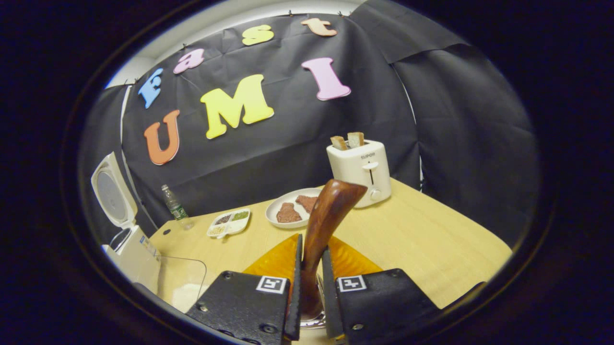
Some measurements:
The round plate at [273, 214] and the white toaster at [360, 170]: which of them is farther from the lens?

round plate

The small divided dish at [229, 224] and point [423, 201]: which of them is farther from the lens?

small divided dish at [229, 224]

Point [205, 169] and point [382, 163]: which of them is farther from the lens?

point [205, 169]

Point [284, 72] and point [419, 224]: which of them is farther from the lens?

point [284, 72]

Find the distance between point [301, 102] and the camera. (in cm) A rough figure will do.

64

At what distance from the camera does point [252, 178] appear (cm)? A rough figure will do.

71

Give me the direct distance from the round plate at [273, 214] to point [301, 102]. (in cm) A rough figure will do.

56

